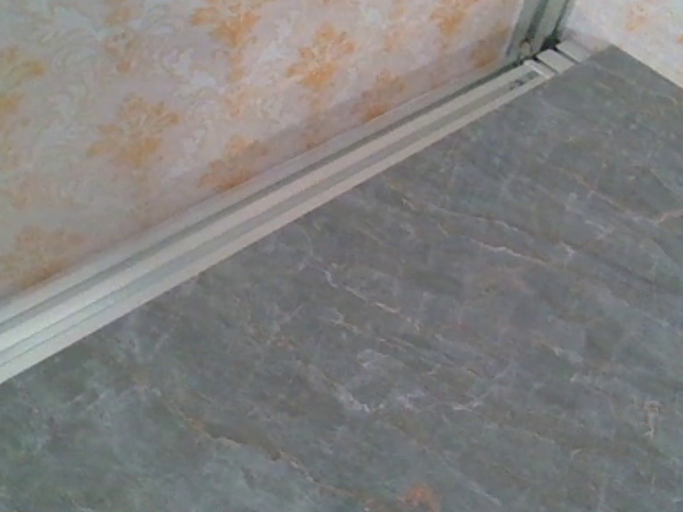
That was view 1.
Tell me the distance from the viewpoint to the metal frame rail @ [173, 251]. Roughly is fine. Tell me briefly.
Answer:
That's 407 millimetres.
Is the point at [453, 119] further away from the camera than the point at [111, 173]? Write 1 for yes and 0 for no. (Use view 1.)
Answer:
1
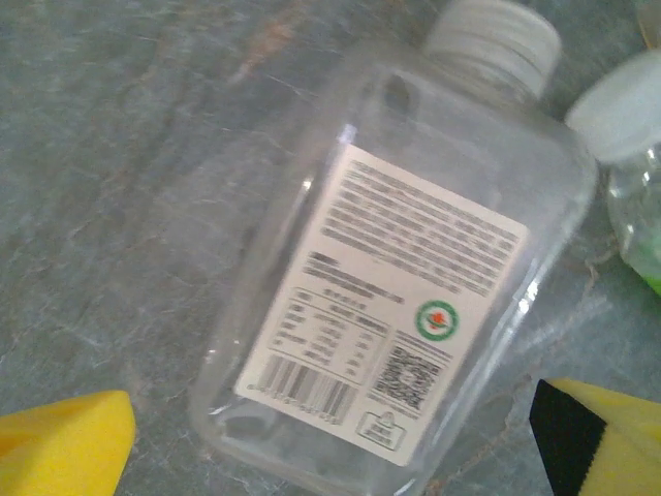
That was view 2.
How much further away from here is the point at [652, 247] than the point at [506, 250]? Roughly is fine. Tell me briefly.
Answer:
41 millimetres behind.
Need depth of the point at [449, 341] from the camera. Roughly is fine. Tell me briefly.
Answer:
The depth is 123 millimetres.
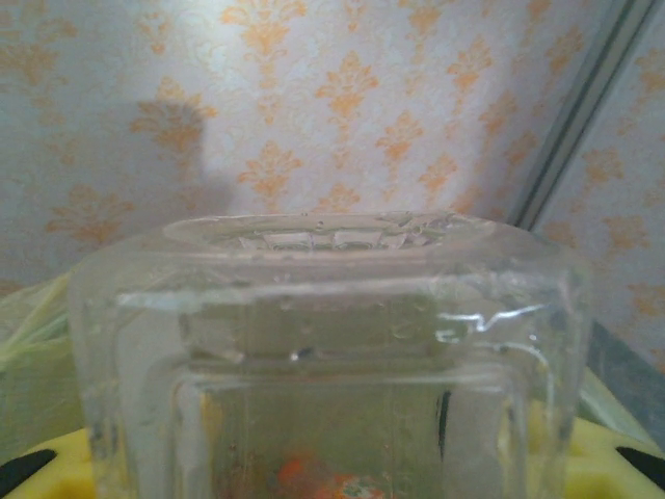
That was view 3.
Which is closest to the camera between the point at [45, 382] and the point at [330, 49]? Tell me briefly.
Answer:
The point at [45, 382] is nearer.
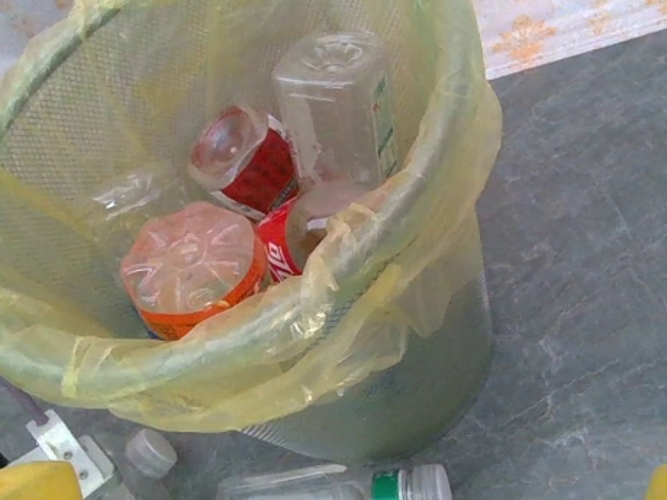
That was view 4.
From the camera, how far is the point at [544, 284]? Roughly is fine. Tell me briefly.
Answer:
Maybe 452 millimetres.
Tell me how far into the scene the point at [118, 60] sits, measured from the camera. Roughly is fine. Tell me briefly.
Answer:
The point at [118, 60] sits about 357 millimetres away.
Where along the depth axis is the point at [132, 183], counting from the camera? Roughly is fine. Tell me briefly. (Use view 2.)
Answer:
Roughly 173 millimetres.
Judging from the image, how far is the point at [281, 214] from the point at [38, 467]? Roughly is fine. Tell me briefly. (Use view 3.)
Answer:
Straight line: 335 millimetres.
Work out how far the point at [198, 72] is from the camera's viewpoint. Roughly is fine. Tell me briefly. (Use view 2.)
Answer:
It's 164 millimetres away.
